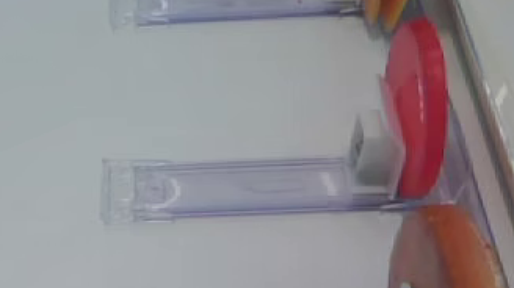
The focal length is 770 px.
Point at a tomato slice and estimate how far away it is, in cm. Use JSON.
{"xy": [416, 85], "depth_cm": 33.9}
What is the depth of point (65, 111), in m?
0.434
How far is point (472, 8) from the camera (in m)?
0.468
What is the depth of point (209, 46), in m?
0.461
